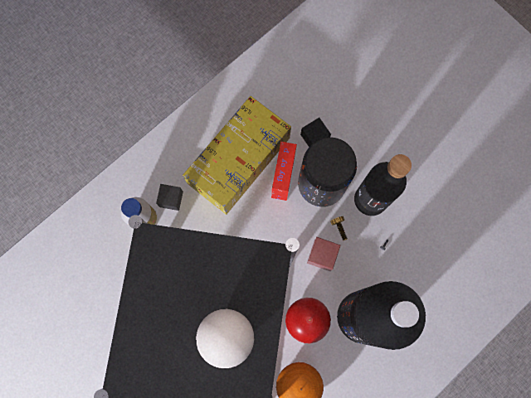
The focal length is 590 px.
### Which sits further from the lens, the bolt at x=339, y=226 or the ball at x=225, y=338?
the bolt

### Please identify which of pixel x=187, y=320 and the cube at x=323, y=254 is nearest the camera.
pixel x=187, y=320

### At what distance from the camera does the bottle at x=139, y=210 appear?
92.2 cm

